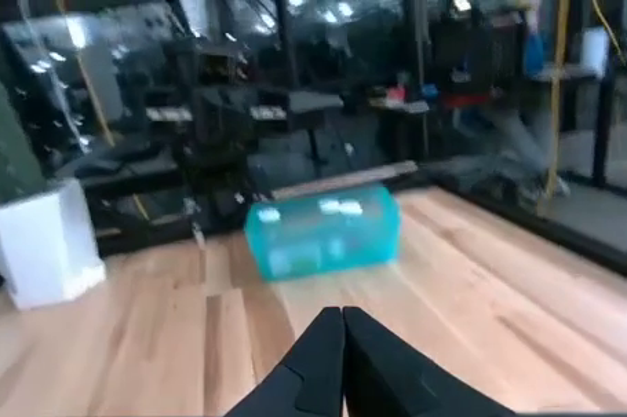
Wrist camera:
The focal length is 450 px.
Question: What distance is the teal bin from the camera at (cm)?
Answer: Approximately 51 centimeters.

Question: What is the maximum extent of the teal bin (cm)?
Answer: Approximately 17 centimeters.

